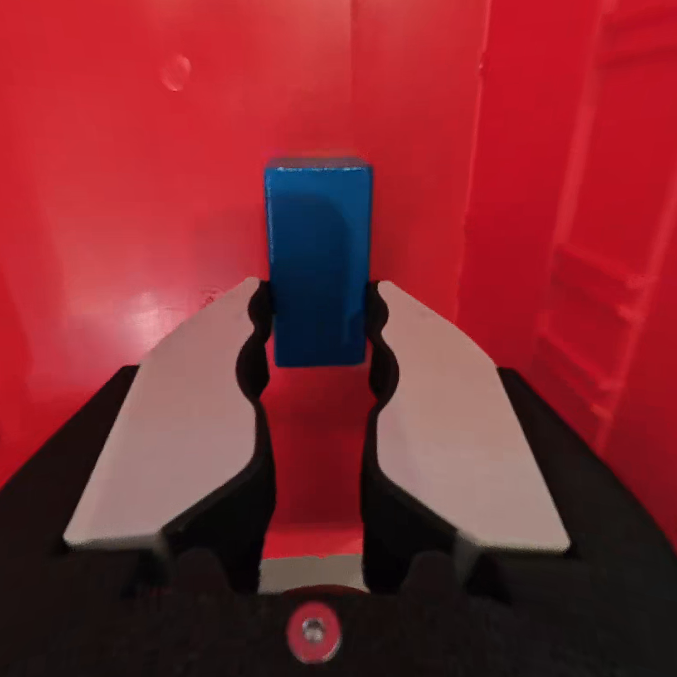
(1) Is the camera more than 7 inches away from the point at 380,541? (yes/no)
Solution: no
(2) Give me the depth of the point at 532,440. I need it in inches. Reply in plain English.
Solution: Somewhere near 3 inches.
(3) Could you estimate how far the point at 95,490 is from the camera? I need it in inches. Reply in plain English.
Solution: Looks like 3 inches.
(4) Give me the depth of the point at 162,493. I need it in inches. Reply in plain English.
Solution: I'd estimate 3 inches.
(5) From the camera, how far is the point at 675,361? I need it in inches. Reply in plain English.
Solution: Close to 3 inches.
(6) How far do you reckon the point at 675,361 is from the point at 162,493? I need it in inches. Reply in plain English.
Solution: Somewhere around 4 inches.
